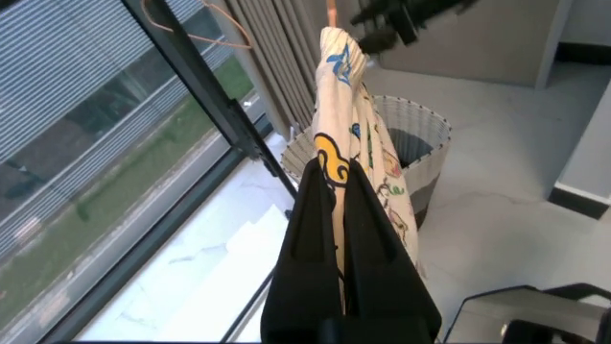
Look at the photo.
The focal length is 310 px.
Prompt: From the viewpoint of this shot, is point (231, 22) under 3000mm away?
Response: yes

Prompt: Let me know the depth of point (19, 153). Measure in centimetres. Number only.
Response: 107.4

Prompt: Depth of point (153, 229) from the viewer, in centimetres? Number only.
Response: 153.6

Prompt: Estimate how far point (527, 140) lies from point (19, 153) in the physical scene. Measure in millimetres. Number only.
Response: 1931

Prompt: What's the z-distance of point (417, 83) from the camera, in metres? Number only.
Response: 1.705

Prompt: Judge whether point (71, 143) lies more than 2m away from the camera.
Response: no

